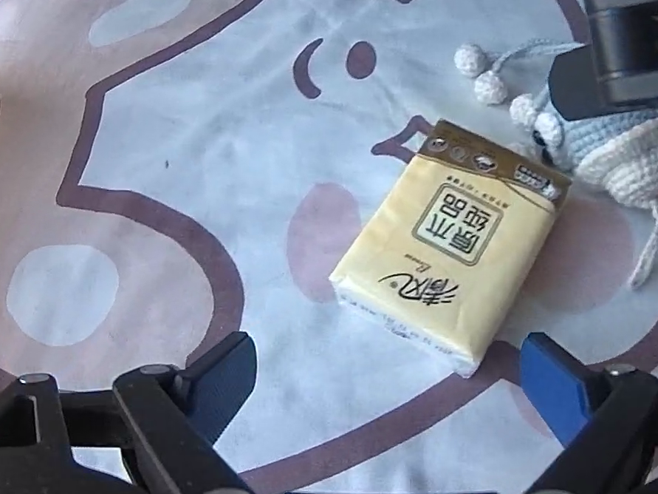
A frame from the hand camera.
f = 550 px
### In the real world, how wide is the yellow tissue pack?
5.3 centimetres.

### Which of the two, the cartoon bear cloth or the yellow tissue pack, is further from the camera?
The cartoon bear cloth.

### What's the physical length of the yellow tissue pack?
7.4 centimetres.

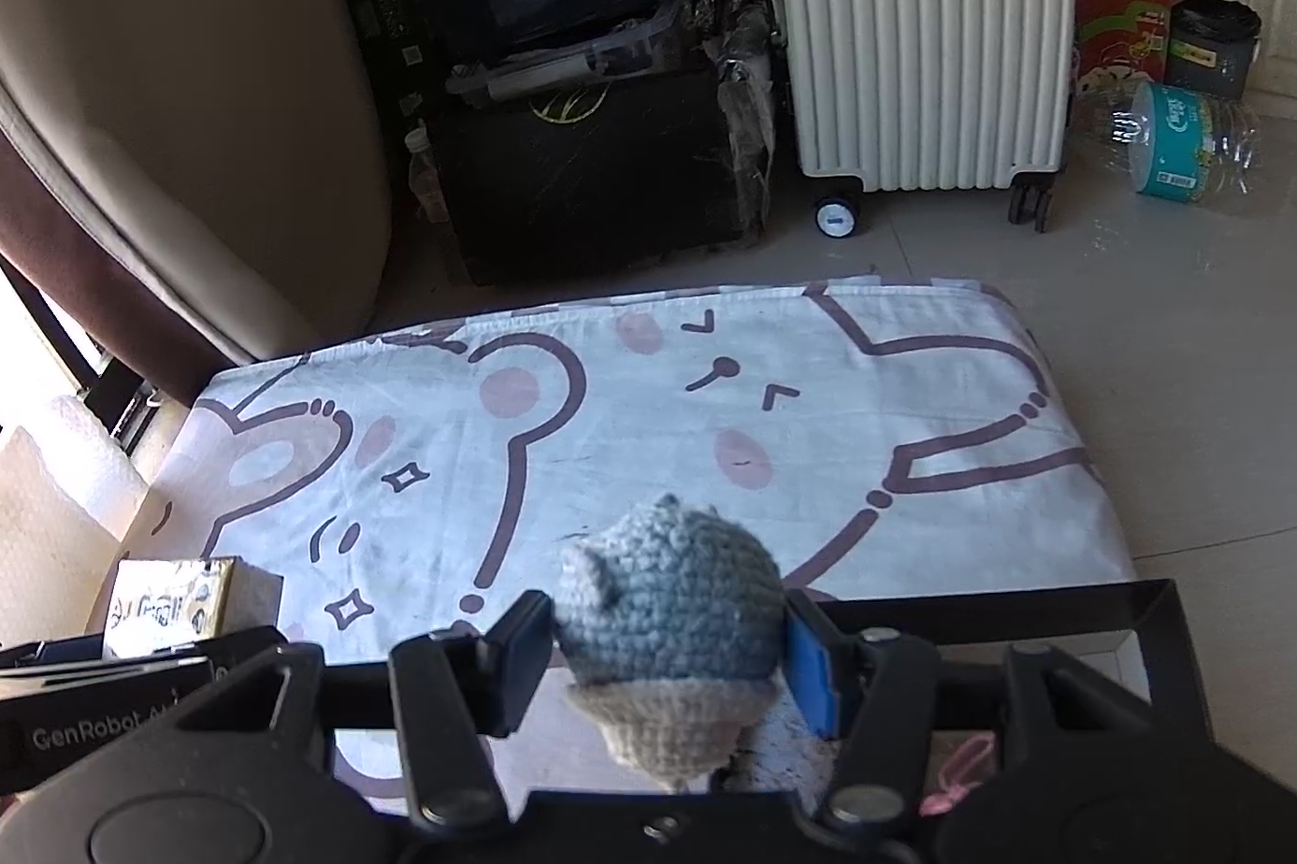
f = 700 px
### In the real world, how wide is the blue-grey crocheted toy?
4.5 centimetres.

